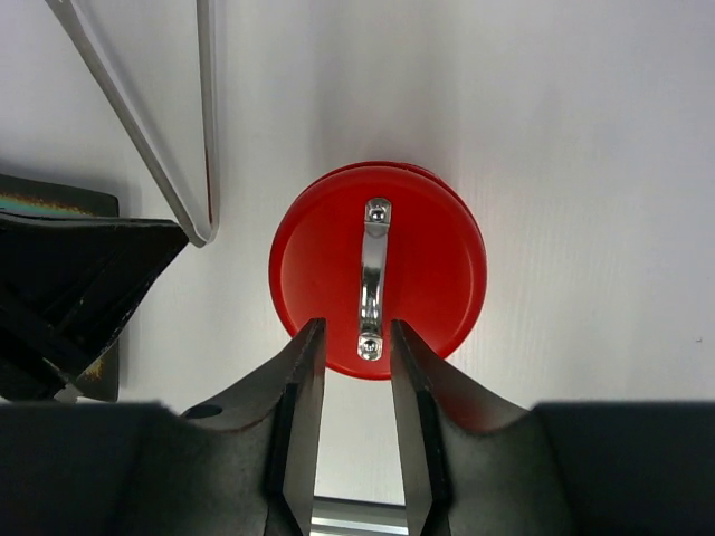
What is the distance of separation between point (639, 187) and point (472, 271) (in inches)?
8.44

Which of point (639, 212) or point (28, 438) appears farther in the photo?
point (639, 212)

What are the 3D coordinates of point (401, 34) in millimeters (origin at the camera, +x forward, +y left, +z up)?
(323, -29, 178)

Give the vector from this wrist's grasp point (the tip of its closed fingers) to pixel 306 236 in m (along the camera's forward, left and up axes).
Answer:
(0.056, 0.024, 0.036)

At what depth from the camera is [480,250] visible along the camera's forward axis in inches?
7.83

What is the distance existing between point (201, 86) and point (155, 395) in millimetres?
298

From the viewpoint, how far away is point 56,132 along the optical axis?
38.1cm

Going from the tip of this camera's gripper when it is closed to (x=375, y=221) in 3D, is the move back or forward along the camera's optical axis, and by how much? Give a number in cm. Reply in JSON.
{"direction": "forward", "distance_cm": 4.6}

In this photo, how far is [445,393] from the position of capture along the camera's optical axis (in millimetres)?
84

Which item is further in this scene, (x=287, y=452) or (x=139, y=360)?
(x=139, y=360)

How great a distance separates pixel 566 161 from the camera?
0.33 metres

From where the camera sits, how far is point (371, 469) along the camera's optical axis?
0.42 metres

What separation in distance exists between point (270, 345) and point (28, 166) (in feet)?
0.90

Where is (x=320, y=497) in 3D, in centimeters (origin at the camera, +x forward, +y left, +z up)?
(44.2, 4.3, -22.8)

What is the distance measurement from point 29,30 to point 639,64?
480mm

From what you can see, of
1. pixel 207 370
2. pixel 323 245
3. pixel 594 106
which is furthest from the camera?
pixel 207 370

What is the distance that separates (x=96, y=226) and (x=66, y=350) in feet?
0.18

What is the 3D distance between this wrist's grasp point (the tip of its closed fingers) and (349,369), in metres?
0.07

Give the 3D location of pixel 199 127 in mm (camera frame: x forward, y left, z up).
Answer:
(363, 136, 121)

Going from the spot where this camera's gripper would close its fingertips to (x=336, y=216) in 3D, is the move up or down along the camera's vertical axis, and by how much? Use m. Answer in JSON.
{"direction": "up", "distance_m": 0.045}

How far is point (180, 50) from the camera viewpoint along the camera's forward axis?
1.145 feet

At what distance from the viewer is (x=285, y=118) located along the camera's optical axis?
351 mm

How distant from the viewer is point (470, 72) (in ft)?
1.06

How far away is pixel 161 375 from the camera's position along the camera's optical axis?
1.412 ft

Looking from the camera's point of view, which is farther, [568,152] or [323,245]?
[568,152]

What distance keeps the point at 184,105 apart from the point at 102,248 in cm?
20.9

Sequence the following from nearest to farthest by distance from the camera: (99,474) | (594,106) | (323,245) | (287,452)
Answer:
(99,474)
(287,452)
(323,245)
(594,106)
